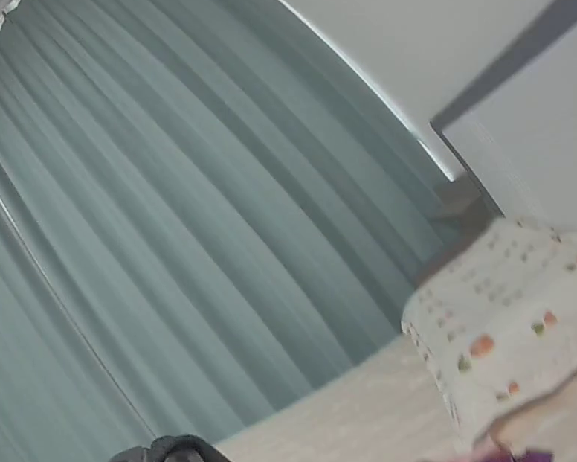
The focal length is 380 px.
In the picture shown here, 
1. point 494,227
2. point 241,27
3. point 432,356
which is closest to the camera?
point 432,356

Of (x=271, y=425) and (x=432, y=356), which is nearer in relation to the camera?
(x=432, y=356)

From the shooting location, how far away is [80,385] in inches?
66.81

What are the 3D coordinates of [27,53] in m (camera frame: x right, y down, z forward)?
(-1.326, -1.008, 1.647)

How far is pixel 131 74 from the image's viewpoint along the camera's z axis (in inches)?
63.29

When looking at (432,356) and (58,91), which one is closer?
(432,356)

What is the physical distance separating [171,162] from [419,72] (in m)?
1.03

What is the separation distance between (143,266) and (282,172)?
0.73 m

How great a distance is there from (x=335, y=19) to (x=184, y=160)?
0.81 metres

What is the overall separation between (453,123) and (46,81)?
1.82 meters

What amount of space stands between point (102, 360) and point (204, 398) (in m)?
0.55

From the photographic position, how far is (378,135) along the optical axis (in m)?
1.55

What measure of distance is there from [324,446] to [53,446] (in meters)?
1.82

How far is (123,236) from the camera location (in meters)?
1.63

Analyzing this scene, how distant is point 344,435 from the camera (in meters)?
0.88

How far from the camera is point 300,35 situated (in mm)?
1542

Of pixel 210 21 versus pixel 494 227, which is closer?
pixel 494 227

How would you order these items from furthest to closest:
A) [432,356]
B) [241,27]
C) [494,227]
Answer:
[241,27] → [494,227] → [432,356]

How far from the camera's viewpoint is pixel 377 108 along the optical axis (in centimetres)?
153.2

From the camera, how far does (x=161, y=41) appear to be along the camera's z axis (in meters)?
1.58

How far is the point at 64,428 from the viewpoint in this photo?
1728 millimetres

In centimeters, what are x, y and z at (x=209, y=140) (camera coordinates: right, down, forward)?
(-31.7, -38.3, 158.6)

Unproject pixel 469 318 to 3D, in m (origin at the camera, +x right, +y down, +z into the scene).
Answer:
(0.377, 0.168, 0.793)
